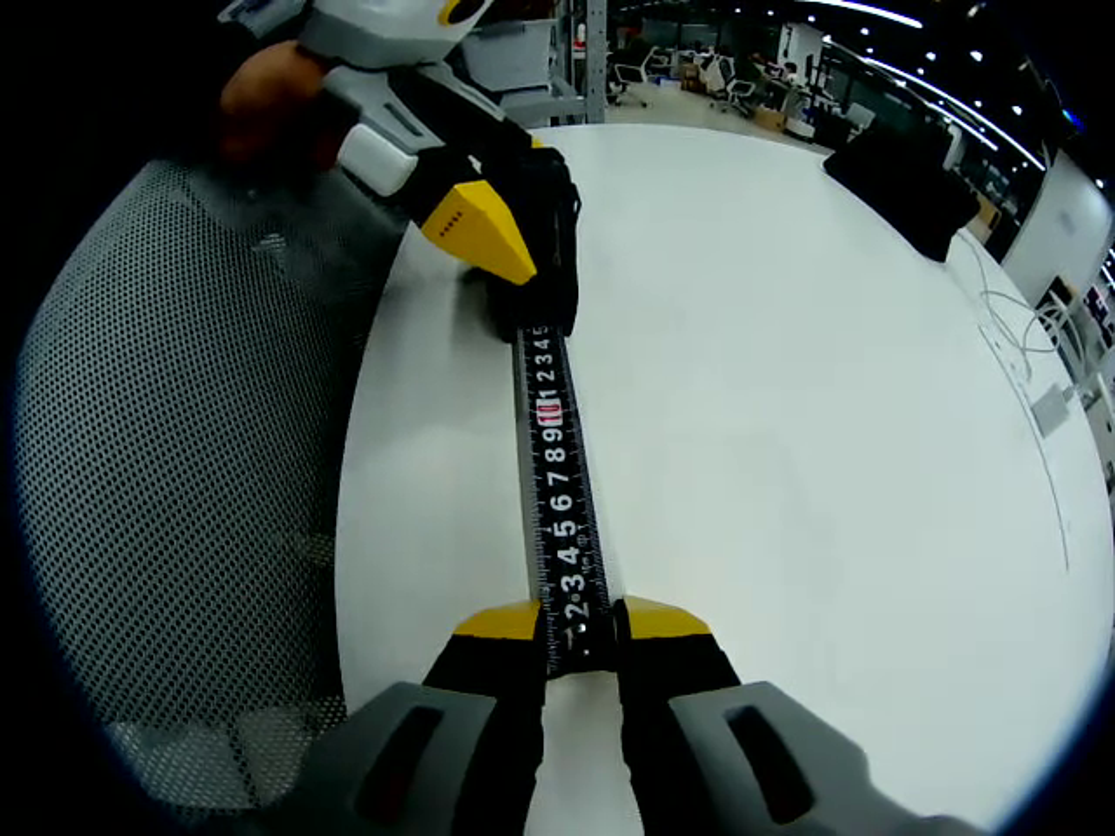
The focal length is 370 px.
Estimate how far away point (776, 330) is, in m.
0.191
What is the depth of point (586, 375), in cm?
17.8
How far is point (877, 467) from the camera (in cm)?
14.6
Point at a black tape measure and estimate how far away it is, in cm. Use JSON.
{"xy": [563, 539], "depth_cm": 12.8}
